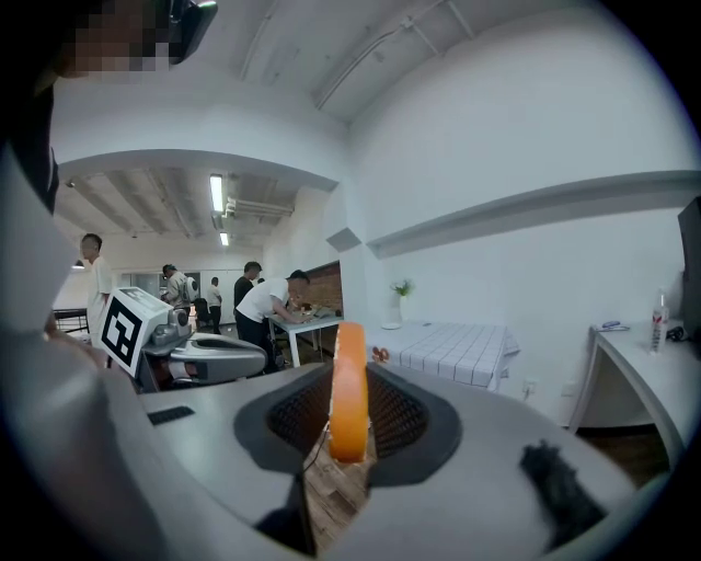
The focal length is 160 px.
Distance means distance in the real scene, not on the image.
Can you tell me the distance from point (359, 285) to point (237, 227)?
4419 millimetres

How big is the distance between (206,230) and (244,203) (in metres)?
3.946

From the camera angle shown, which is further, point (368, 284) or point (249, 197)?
point (249, 197)

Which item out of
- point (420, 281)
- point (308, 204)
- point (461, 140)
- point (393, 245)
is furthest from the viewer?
point (308, 204)

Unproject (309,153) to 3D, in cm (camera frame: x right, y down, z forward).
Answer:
(-42.3, -122.0, 134.8)

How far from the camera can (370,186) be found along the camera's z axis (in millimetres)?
1397

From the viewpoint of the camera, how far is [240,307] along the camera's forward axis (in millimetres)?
1445

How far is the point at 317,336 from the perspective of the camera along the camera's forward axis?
2.890 metres

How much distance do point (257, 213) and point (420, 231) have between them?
11.195 ft

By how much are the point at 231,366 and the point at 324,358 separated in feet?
8.370

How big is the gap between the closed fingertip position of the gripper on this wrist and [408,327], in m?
1.123

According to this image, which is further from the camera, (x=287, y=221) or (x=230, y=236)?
(x=230, y=236)

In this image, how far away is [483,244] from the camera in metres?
0.853

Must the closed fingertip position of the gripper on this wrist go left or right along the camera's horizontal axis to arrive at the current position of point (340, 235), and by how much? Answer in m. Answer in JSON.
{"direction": "left", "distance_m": 0.117}

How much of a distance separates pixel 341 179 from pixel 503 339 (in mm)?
1798

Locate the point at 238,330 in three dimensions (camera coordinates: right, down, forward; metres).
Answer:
(-1.146, 0.504, 1.420)

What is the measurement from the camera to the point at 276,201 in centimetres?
354.9

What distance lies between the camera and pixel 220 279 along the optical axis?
17.316ft

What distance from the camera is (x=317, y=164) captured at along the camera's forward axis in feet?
4.561

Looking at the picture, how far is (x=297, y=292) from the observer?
187.4 cm

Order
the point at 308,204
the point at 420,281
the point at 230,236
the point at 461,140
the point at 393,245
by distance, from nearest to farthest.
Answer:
1. the point at 461,140
2. the point at 420,281
3. the point at 393,245
4. the point at 308,204
5. the point at 230,236

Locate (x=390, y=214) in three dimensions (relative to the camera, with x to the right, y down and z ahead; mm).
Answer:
(296, -522, 1245)

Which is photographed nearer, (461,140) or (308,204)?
(461,140)

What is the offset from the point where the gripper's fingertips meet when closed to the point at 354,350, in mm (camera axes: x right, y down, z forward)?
(8, -3, 6)

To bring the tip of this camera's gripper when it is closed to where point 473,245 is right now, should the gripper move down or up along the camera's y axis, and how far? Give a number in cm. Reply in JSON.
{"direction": "up", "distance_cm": 26.8}

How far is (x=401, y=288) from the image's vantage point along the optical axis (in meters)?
1.270

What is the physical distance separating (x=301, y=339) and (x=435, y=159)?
382.4 centimetres
